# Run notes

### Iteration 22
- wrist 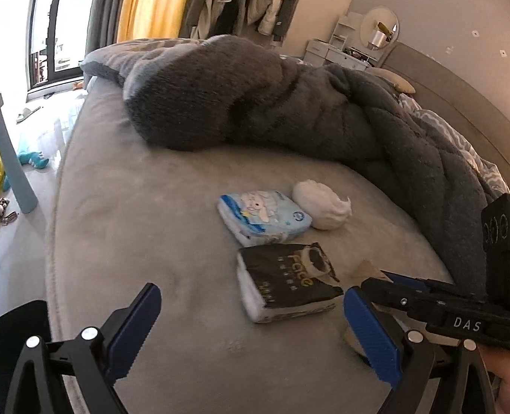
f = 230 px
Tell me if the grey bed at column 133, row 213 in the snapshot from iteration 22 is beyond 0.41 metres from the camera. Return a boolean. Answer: False

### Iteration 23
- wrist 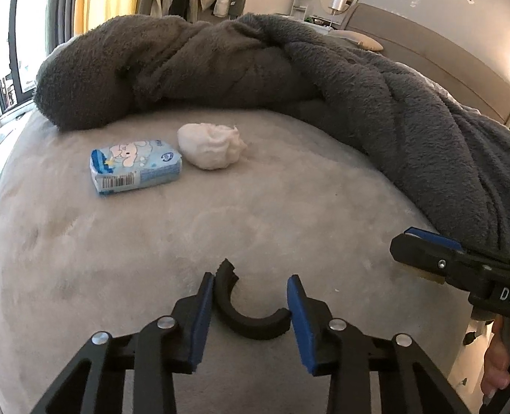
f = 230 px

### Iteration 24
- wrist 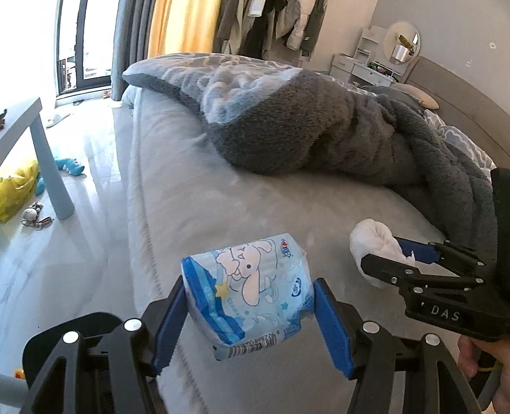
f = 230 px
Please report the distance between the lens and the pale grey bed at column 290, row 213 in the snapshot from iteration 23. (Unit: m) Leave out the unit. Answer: 0.179

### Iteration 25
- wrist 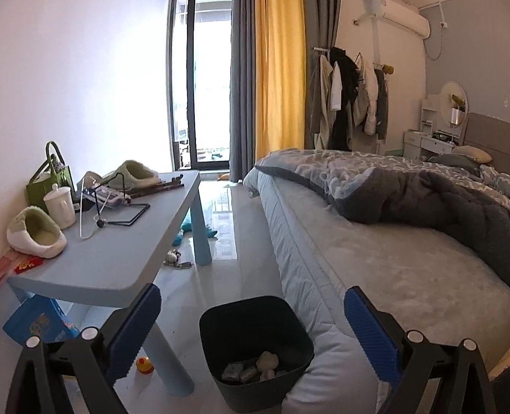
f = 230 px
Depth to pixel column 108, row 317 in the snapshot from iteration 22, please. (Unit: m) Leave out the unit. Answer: 0.111
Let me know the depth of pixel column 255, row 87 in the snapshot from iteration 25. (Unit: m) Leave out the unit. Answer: 1.830
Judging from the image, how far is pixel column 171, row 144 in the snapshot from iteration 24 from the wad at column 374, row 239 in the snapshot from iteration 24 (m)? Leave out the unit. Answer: 0.284
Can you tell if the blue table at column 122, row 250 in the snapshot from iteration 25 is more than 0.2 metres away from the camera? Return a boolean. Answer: True
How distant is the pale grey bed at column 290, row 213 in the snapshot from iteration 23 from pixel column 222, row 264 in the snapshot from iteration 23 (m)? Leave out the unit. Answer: 0.077
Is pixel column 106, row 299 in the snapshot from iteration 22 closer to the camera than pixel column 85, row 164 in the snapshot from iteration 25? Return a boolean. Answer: True
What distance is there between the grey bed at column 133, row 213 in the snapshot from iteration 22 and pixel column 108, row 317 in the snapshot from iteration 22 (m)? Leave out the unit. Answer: 0.087
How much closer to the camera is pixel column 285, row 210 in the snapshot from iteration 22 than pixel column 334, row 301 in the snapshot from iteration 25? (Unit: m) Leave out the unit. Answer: 0.143
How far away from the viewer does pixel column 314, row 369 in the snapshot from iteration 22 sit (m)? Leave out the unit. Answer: 0.121
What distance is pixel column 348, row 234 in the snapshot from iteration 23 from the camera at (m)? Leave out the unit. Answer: 0.174
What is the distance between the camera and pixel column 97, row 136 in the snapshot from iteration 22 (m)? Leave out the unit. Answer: 0.238
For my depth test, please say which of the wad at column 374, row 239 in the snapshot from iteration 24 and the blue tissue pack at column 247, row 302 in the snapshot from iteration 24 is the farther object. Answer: wad
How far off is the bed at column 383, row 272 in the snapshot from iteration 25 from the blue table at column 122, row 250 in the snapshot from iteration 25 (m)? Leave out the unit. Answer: 0.514
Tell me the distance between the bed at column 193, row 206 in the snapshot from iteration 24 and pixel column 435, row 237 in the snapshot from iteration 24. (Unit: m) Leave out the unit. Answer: 0.415
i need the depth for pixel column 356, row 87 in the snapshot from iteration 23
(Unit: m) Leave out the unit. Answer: 0.249
